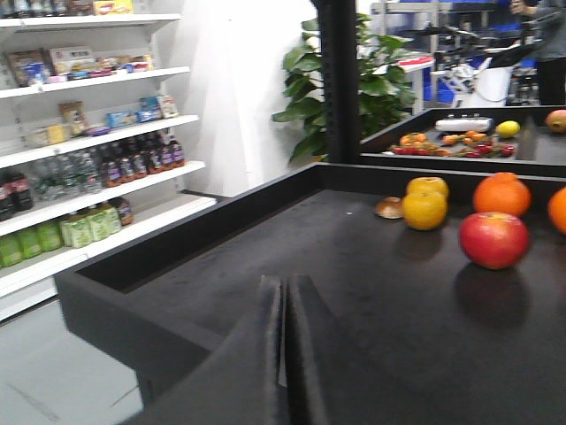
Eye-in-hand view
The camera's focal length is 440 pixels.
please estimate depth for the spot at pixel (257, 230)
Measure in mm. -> Roughly 958 millimeters.
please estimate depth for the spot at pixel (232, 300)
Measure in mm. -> Roughly 689 millimeters.
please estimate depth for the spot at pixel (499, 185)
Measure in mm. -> Roughly 834 millimeters.
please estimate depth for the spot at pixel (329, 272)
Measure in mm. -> Roughly 744 millimeters.
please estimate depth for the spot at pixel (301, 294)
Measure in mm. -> Roughly 105 millimeters.
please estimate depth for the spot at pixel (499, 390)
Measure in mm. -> Roughly 466 millimeters.
